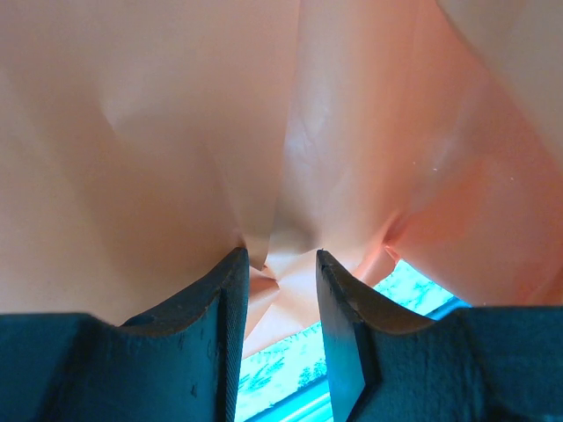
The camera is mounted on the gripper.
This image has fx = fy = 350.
How far ahead, along the approach direction, is the paper at pixel (x=290, y=132) from the gripper fingers in cm? No need to be exact. 2 centimeters
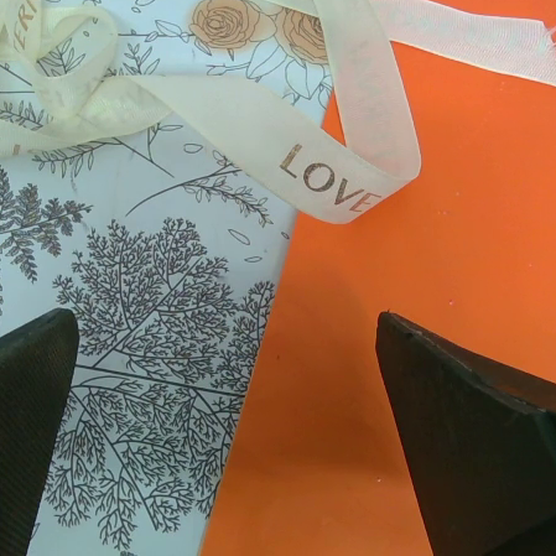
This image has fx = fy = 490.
How far ahead, along the approach direction, is the paper at pixel (x=473, y=234) from the gripper fingers in cm? No need to be exact. 4 centimeters
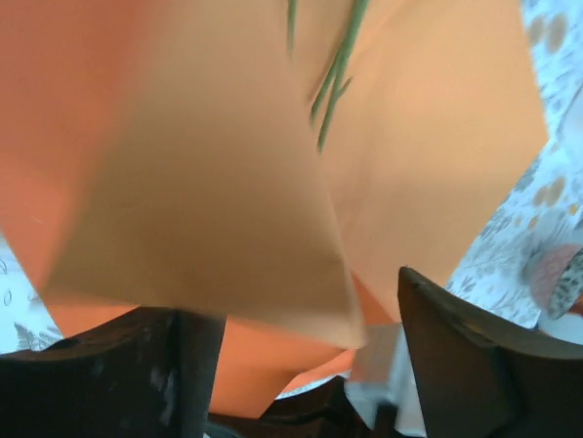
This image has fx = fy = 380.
How far ahead, along the approach direction, is the stems at pixel (x=337, y=83) from the gripper fingers in cm? No need to be exact. 17 centimeters
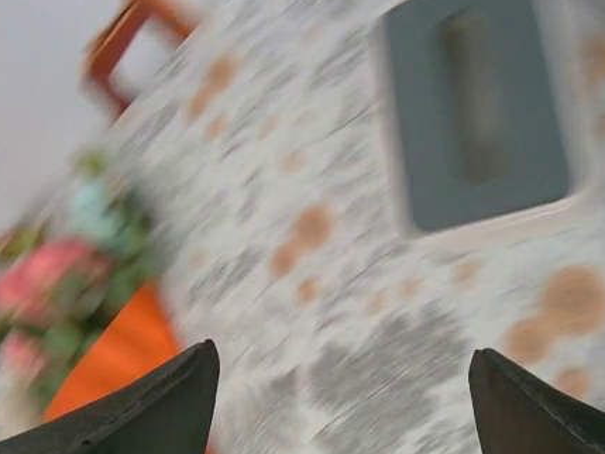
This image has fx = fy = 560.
How far ahead, along the approach direction, is the paper at pixel (x=120, y=360) from the gripper fingers in cm? No need to be exact. 20 centimeters
